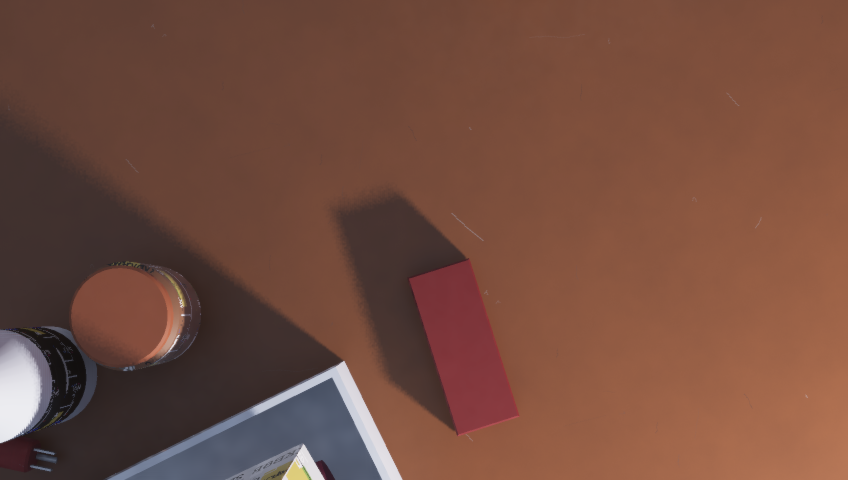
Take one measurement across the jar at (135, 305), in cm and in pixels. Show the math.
Real span ≈ 7.4 cm
Edges: (135, 262), (135, 369)
Span in the image = 369 - 262 = 107 px
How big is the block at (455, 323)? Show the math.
Real span ≈ 12.5 cm
Edges: (438, 268), (488, 426)
Span in the image = √((488 - 438)² + (426 - 268)²) = 166 px
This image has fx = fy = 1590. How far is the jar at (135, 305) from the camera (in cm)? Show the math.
Depth = focal length × real span / span in the image = 1590 × 7.4 / 107 = 110.0 cm
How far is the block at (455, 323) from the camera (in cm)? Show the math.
Depth = focal length × real span / span in the image = 1590 × 12.5 / 166 = 119.7 cm
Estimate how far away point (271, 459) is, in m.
1.098
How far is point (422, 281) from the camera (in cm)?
120.3
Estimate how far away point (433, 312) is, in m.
1.202
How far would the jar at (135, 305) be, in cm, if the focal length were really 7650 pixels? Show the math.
Depth = focal length × real span / span in the image = 7650 × 7.4 / 107 = 529.1 cm
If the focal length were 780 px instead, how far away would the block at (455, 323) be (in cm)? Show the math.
Depth = focal length × real span / span in the image = 780 × 12.5 / 166 = 58.7 cm
